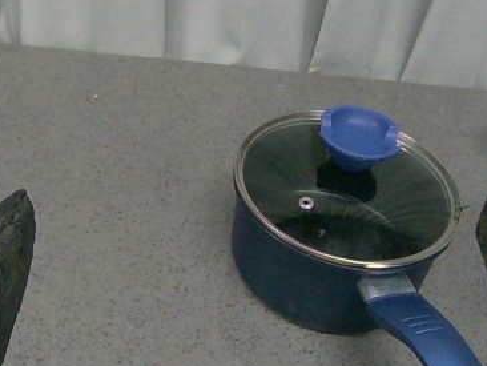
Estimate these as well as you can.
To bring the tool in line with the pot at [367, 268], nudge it right.
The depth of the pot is 33.9 centimetres.
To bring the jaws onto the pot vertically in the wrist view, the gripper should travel 18.9 centimetres down.
